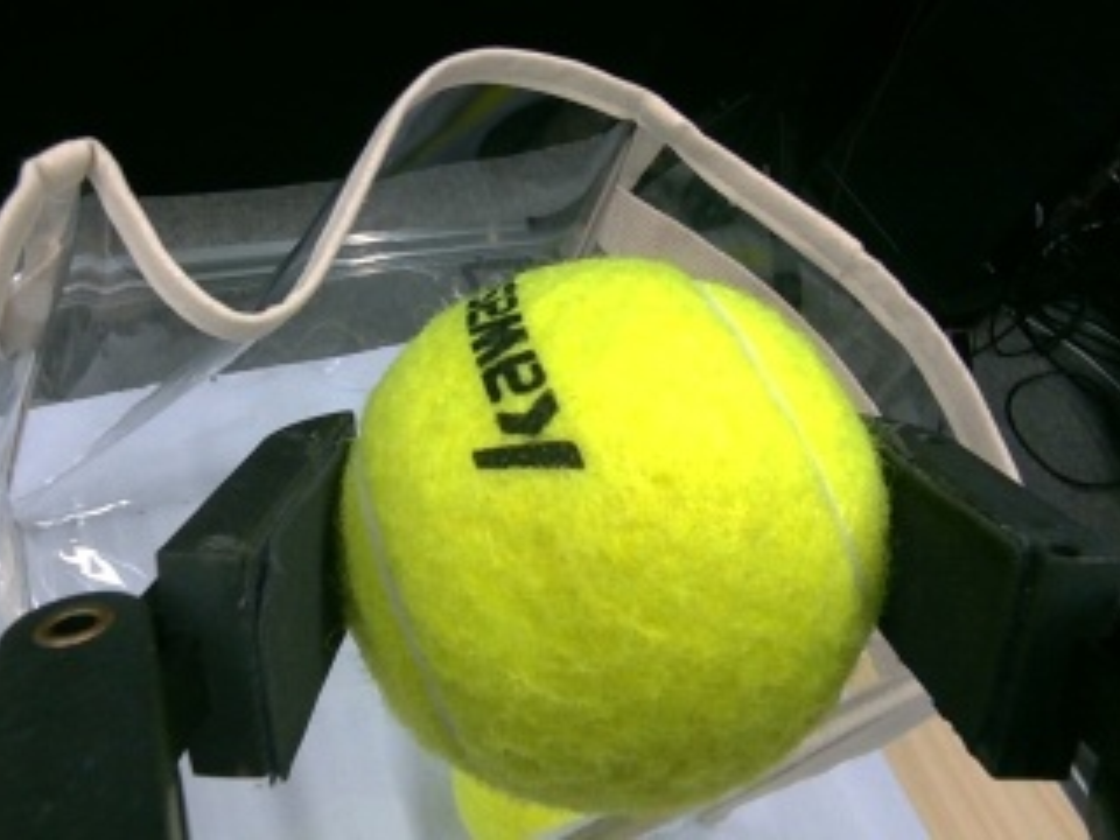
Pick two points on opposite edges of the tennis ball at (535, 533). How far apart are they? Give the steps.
True span ~ 5.8 cm
Opposite edges: (341, 533), (883, 533)
Apparent span = 883 - 341 = 542 px
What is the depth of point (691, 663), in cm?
6.9
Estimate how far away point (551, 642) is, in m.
0.07
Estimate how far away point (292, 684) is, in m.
0.08
